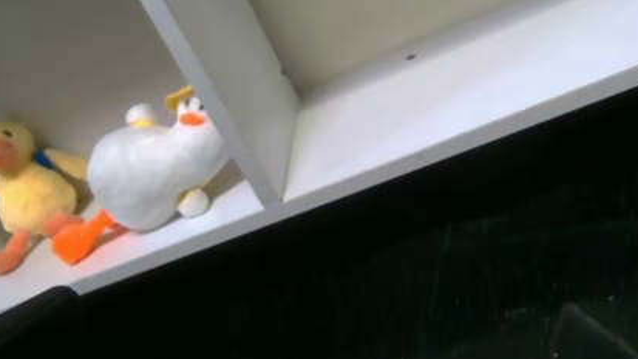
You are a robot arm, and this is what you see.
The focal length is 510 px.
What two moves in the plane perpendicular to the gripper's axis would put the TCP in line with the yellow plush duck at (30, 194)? left: 265 mm, then down: 173 mm
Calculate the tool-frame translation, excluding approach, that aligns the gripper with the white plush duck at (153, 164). left: 122 mm, then down: 101 mm
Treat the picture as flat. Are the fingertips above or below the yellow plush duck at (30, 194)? below
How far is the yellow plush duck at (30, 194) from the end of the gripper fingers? 430 mm
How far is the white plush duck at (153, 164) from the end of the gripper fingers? 273 mm
